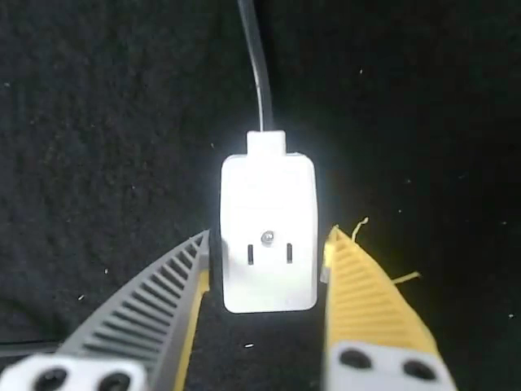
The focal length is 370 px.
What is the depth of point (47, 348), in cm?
14.9
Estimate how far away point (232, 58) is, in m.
0.129
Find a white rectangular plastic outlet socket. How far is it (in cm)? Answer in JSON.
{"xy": [269, 187], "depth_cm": 11.4}
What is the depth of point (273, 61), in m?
0.129
